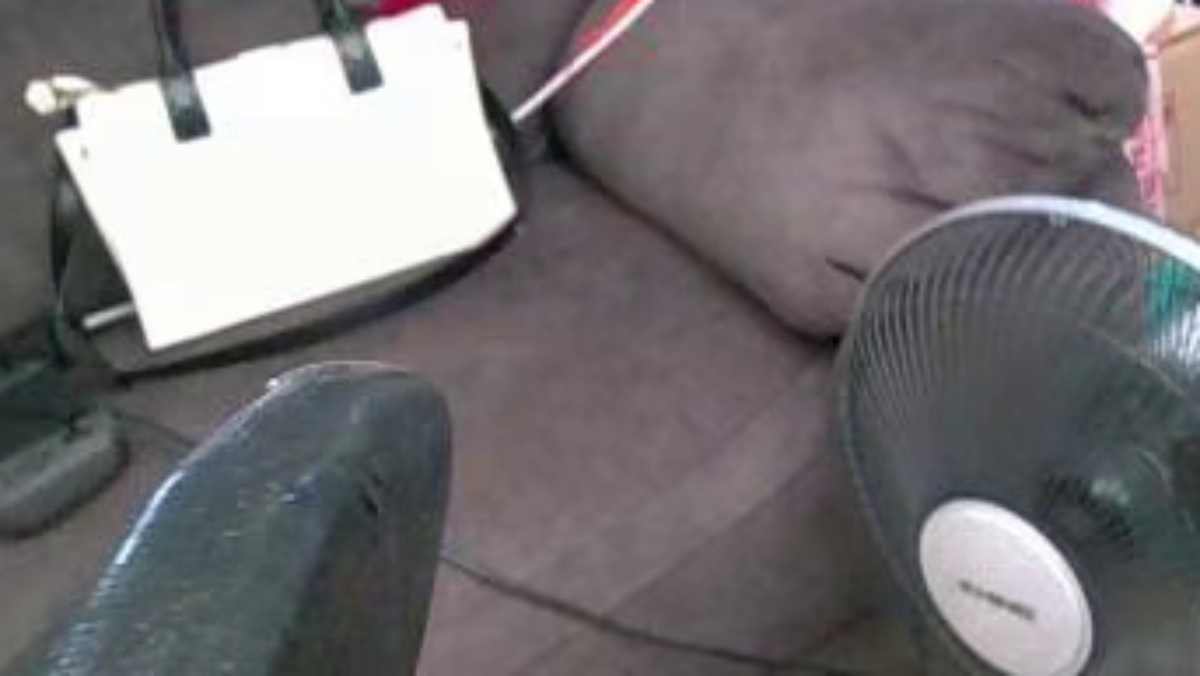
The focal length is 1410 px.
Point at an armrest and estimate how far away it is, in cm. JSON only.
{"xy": [827, 92], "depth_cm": 89.8}
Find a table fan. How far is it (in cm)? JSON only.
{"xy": [1030, 341], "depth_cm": 68.6}
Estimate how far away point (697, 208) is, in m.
0.962
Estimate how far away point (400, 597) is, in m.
0.088
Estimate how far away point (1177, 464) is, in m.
0.107
